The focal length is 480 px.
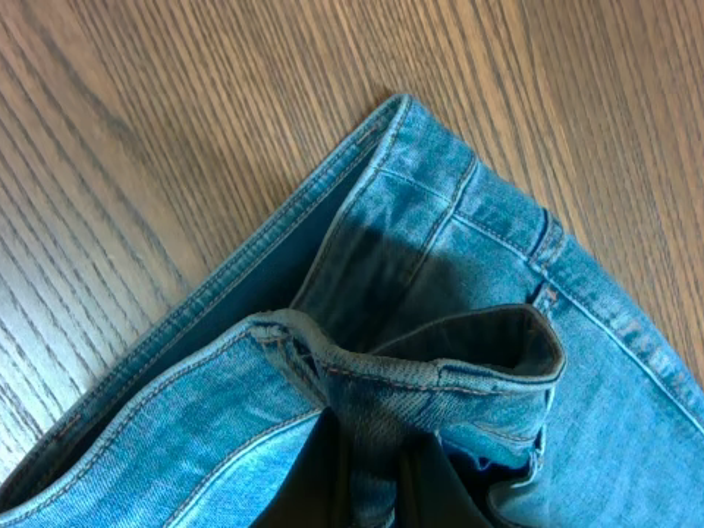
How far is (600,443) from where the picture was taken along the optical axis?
0.749 feet

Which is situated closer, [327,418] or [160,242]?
[327,418]

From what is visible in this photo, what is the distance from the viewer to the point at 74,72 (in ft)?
0.568

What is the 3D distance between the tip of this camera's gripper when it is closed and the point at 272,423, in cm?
10.3

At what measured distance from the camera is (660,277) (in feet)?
0.750

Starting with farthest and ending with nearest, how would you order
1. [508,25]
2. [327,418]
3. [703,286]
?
1. [703,286]
2. [508,25]
3. [327,418]

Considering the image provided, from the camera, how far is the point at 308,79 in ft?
0.612

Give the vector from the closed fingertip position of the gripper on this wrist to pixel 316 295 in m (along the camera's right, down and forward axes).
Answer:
(-0.018, -0.021, 0.099)

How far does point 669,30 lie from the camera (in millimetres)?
209

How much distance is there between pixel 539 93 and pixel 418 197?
7.2 centimetres

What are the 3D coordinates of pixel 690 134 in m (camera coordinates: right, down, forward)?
(0.163, -0.062, 0.219)

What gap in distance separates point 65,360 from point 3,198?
6.3 cm

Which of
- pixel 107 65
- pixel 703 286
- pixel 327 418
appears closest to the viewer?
pixel 327 418

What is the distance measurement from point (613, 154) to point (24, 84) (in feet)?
0.787

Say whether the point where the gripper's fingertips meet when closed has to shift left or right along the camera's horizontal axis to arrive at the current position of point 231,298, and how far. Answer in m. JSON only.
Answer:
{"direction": "left", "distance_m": 0.051}

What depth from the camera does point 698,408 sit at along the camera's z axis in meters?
0.237

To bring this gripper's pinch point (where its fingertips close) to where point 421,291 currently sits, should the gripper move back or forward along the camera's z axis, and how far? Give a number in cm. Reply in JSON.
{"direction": "forward", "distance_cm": 10.6}

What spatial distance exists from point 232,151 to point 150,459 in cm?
12.2

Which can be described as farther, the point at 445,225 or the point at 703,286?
the point at 703,286

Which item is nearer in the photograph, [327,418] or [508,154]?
[327,418]

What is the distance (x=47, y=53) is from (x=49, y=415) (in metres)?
0.134

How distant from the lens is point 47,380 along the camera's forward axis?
187 millimetres

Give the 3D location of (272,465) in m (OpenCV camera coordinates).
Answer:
(-0.032, 0.081, 0.193)

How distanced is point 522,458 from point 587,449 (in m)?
0.036

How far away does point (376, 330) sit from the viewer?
20.0 cm

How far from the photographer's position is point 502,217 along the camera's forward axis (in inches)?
7.99

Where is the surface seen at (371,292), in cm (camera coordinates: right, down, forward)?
(0.8, 1.2, 19.8)
